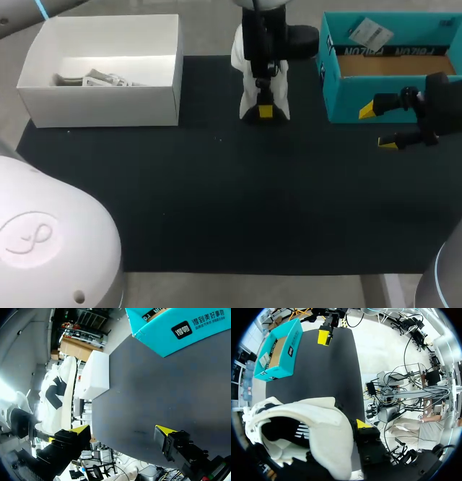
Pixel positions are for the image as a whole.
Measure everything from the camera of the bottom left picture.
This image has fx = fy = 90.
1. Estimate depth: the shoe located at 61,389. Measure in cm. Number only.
22.7
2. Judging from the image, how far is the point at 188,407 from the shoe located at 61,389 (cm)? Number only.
37.2
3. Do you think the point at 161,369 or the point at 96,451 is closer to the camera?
point at 161,369
